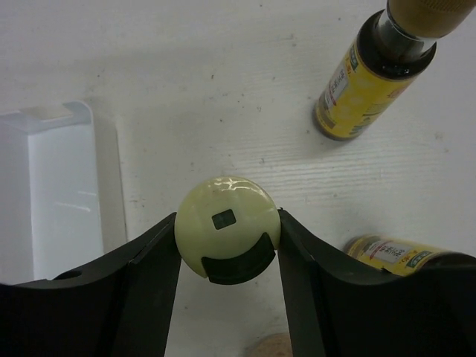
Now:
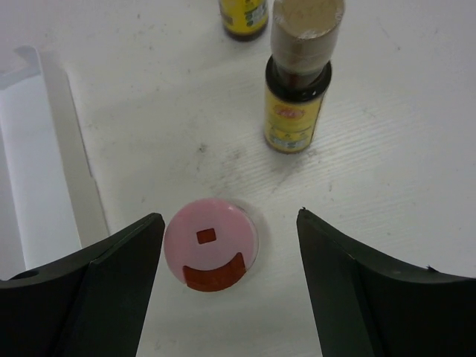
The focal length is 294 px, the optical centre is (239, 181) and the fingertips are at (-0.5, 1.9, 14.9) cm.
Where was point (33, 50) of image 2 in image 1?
[82, 105]
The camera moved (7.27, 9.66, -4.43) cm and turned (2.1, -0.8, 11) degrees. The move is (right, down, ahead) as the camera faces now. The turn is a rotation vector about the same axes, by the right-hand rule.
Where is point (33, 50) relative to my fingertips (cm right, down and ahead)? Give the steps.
In image 1: (82, 105)
Lens distortion: small
Corrected for the turn = (82, 105) rotated by (-2.1, 0.8, -11) degrees = (78, 147)
Disparity in y = 147 - 50 = 97 px
Pixels from centre = 147 - 181 = -34 px
Depth = (focal length × move down - pixels from centre × move ahead) / disparity = (294 × 9.66 - (-34) × (-4.43)) / 97 = (2840.04 - 150.62) / 97 = 2689.42 / 97 = 27.7 cm
Right of the camera ≈ -19.8 cm
Down from the camera ≈ -12.6 cm
Offset = (right, down, depth) - fingertips = (-19.8, -12.6, 27.7) - (-0.5, 1.9, 14.9) = (-19.3, -14.5, 12.8) cm
Between the fingers? no
